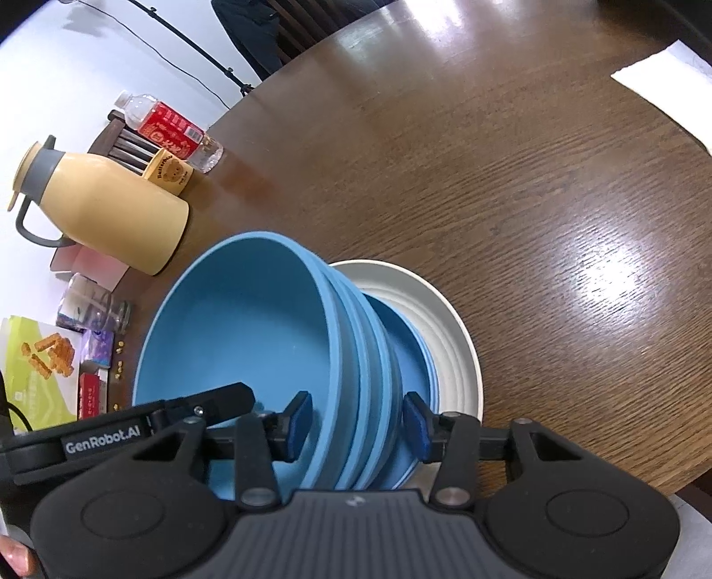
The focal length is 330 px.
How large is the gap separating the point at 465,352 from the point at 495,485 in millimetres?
77

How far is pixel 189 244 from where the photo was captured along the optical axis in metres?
0.435

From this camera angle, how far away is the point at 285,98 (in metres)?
0.427

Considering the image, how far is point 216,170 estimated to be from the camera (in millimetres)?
465

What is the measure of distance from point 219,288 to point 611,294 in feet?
0.789

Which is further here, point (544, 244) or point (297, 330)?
point (544, 244)

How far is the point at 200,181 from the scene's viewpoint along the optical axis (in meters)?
0.483

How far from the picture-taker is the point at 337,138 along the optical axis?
1.083 feet

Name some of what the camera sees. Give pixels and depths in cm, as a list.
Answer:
- plate [450,325]: 19.4 cm
- bottle [171,129]: 39.5 cm
- jug [107,214]: 35.1 cm
- table [490,178]: 23.0 cm
- mug [171,172]: 50.3 cm

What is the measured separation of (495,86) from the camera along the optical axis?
24.7 cm

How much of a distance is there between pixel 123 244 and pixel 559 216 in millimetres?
540

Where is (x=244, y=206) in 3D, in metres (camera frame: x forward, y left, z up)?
(0.383, 0.146, 0.141)

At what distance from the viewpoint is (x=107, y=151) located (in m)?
0.714

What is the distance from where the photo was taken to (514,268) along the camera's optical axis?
20.7cm

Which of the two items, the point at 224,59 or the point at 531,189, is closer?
the point at 531,189

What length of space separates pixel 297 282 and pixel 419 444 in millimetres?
91

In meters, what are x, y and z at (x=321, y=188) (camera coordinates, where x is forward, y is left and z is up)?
(0.319, 0.038, 0.133)

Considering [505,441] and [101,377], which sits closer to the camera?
[505,441]
